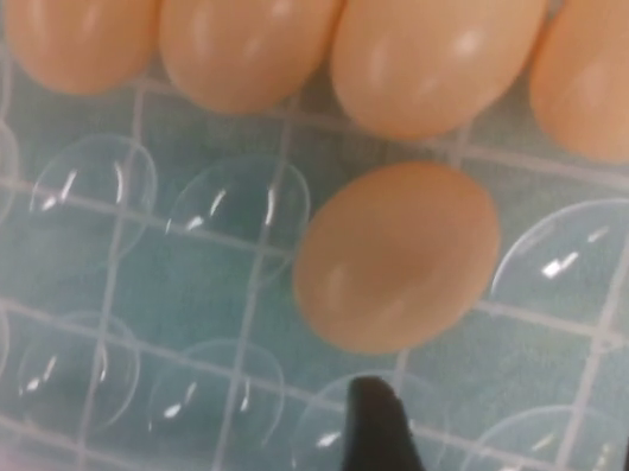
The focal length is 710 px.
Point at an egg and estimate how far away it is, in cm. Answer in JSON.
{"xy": [395, 261], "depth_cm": 17.7}
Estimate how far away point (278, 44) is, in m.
0.17
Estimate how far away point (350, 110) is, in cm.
17.8
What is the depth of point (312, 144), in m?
0.21
